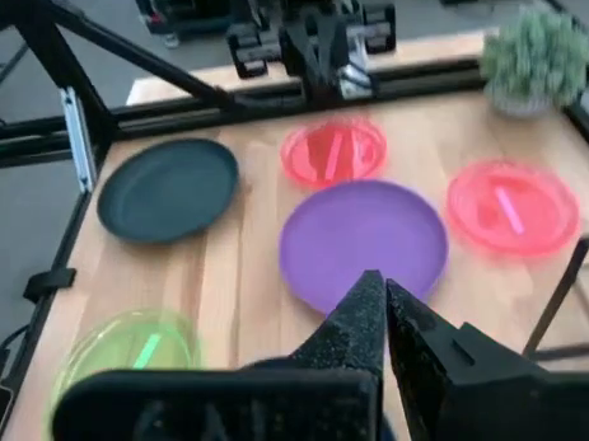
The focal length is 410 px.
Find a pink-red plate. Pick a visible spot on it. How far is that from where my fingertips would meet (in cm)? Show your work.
Where the fingertips would meet: at (378, 285), depth ≈ 10.9 cm
Pink-red plate: at (512, 207), depth ≈ 51.6 cm
Forward = object depth - fingertip depth = 51.6 - 10.9 = 40.7 cm
Right of the fingertips ≈ 20.7 cm
Down from the fingertips ≈ -2.8 cm
Total distance = sqrt(forward^2 + right^2 + down^2) = sqrt(40.7^2 + 20.7^2 + (-2.8)^2) = 45.7 cm
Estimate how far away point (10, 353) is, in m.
0.45
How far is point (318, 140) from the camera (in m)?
0.63
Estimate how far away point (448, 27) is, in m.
2.44
